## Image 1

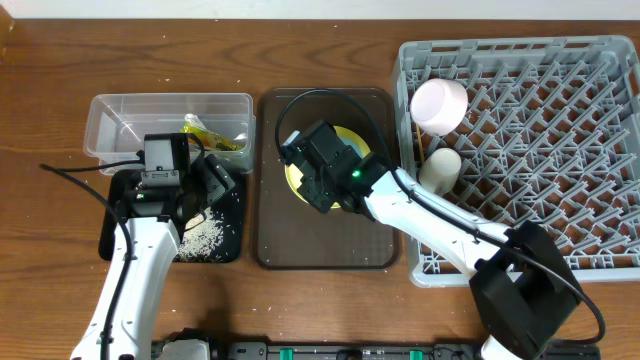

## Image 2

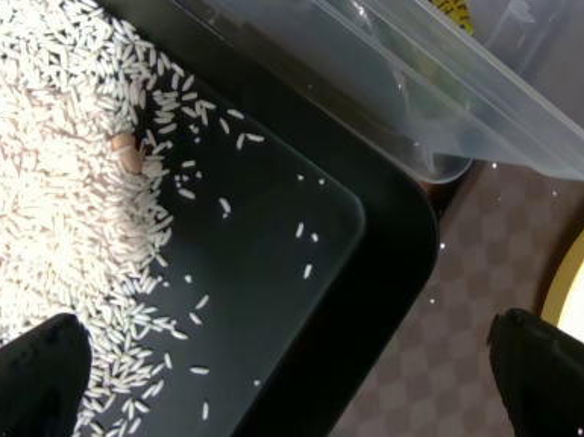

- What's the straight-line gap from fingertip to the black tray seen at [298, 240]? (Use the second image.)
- roughly 10.7cm
